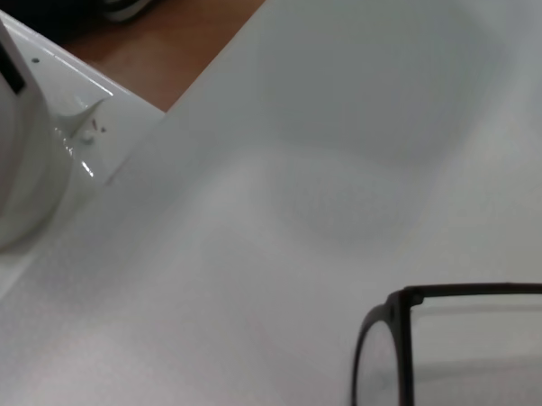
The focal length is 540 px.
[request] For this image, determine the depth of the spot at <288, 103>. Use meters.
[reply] Roughly 0.23 m
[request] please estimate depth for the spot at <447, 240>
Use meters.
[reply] Roughly 0.22 m
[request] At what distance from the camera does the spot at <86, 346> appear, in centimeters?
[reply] Roughly 19 cm
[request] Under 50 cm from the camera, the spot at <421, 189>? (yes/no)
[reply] Yes
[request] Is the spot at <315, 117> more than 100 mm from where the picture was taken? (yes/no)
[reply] Yes
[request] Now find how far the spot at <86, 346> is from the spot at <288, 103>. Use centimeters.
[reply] Roughly 12 cm
